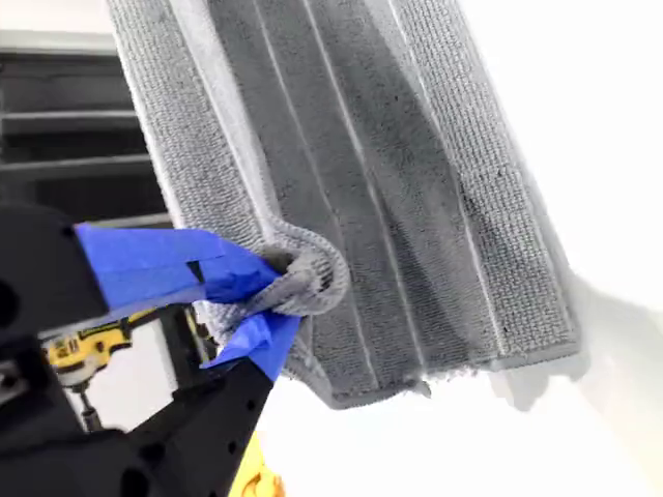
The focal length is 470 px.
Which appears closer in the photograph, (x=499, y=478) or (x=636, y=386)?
(x=636, y=386)

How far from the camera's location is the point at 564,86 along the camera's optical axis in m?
0.155

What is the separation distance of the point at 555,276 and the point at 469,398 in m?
0.090

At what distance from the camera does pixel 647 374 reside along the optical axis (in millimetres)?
153

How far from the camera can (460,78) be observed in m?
0.177

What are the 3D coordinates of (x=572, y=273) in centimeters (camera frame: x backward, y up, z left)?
(-16.8, -1.0, -8.5)

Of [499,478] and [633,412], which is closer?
[633,412]

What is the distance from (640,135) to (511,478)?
162 millimetres

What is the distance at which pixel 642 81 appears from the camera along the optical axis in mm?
134

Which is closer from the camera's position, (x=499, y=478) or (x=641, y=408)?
(x=641, y=408)

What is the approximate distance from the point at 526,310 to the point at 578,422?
0.169 ft

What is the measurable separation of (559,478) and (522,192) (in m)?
0.120

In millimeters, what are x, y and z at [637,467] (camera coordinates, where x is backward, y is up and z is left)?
(-162, -77, -106)

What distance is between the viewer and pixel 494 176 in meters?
0.173

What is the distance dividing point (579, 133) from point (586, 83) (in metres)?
0.015

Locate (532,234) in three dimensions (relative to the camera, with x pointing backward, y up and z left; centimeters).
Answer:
(-17.0, 0.4, -7.2)

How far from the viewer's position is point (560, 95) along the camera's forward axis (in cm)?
15.6

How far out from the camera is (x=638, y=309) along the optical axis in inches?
5.96

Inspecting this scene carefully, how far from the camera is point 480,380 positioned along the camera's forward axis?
0.222m

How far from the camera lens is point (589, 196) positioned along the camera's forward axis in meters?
0.155

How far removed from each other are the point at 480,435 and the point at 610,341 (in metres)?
0.095
